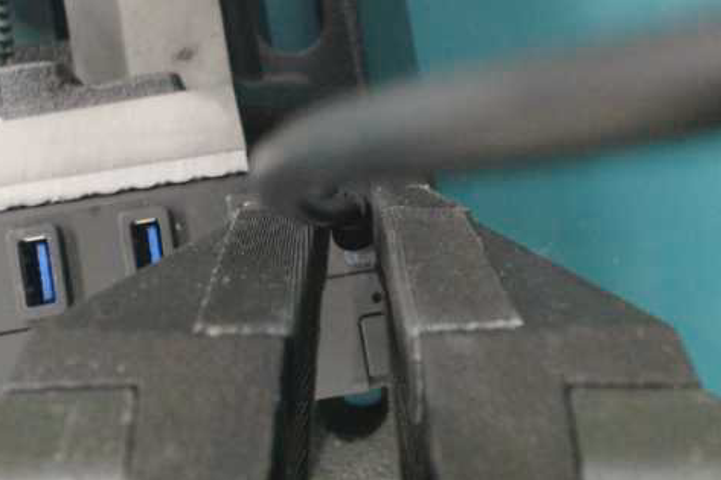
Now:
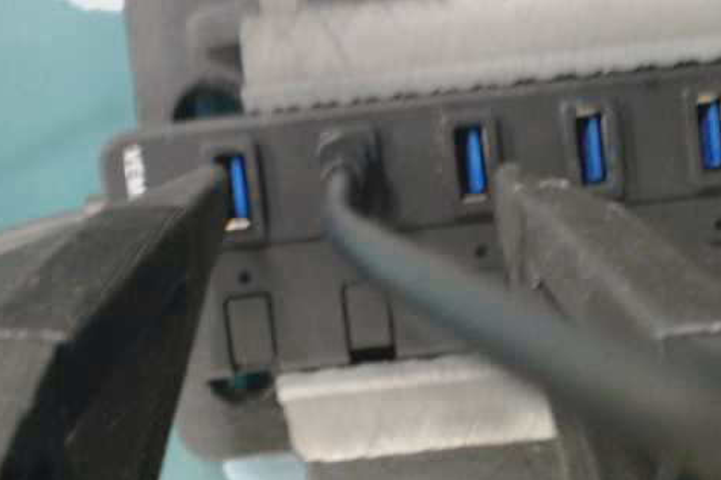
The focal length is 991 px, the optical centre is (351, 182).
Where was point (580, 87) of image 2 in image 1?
[28, 216]
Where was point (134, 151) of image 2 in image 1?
out of view
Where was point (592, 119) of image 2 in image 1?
[39, 244]
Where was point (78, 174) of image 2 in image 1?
out of view
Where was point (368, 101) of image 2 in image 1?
out of view
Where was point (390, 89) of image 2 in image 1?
out of view
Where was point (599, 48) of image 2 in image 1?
[47, 179]
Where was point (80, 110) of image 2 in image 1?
out of view
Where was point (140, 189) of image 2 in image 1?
out of view
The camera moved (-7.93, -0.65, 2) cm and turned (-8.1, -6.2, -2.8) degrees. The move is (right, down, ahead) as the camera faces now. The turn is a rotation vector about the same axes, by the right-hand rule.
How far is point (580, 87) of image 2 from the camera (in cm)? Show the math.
In image 1: (28, 216)
Lens distortion: small
Without the rotation = (28, 216) rotated by (8.1, 6.2, 2.8) degrees = (144, 64)
Disparity in x = 144 - 580 = -436 px
Pixels from centre = 144 - 351 = -207 px
Depth = (focal length * move right - pixels from centre * move ahead) / disparity = (991 * (-7.93) - (-207) * 2) / (-436) = (-7858.63 - (-414)) / (-436) = -7444.63 / (-436) = 17.1 cm
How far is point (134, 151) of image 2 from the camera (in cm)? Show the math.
In image 1: out of view, so can't triangulate
Depth by eye ~ 17.2 cm
